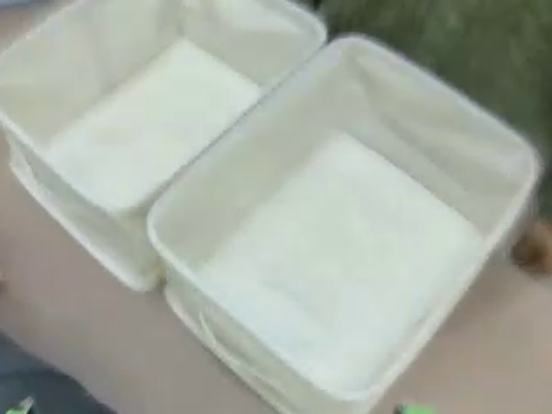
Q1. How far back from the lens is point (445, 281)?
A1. Point (445, 281) sits about 24.1 in away.

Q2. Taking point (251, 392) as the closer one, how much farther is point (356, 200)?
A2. Just about 4.0 in.

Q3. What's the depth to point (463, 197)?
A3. Depth: 24.7 in.

